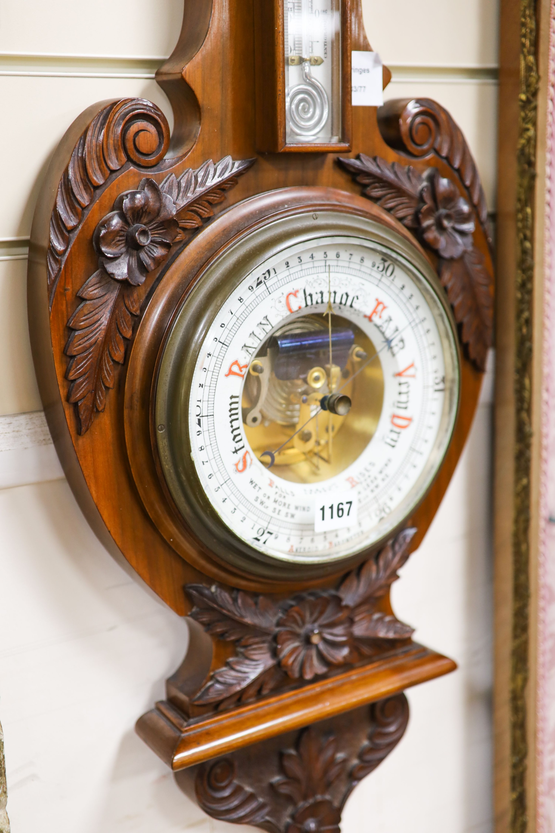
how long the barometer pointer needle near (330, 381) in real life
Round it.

Approximately 12 centimetres.

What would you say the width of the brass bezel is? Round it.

Something like 20 centimetres.

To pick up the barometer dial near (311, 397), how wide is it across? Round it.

21 centimetres wide.

